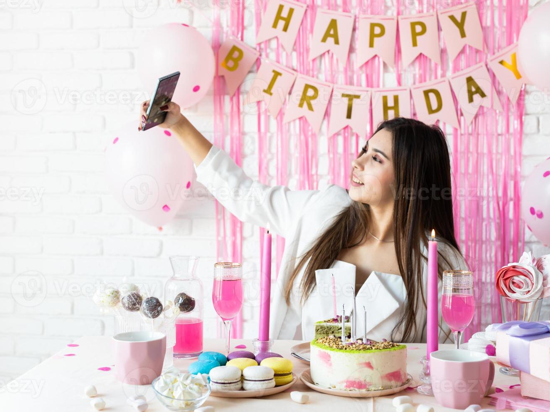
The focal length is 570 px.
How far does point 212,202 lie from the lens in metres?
2.40

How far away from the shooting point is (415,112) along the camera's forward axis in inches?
89.3

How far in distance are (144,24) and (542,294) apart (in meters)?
1.84

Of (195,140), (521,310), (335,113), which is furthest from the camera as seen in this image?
(335,113)

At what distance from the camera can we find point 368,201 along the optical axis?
1896mm

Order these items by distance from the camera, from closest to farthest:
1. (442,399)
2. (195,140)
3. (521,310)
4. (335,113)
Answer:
(442,399) → (521,310) → (195,140) → (335,113)

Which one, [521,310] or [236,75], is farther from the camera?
[236,75]

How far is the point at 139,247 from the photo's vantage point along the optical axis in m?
2.46

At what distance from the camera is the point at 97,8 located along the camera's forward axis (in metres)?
2.44

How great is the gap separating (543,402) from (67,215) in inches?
82.1

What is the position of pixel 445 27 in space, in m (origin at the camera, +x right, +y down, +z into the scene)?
(0.67, -0.70, 2.24)

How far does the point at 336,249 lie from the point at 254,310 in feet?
2.18

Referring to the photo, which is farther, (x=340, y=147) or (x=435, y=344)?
(x=340, y=147)

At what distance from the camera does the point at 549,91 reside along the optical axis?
2.15m

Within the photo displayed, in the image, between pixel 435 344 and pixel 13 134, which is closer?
pixel 435 344

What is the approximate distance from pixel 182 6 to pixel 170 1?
0.05m

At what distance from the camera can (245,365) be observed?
41.0 inches

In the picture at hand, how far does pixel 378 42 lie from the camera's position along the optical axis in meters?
2.28

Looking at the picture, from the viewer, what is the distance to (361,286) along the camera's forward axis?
1.83 m

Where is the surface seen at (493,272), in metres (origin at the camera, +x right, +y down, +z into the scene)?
(0.86, 0.26, 2.25)

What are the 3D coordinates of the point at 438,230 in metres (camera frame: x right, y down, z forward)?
(0.56, 0.08, 1.96)

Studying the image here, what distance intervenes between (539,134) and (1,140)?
88.4 inches

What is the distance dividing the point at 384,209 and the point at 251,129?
2.32ft
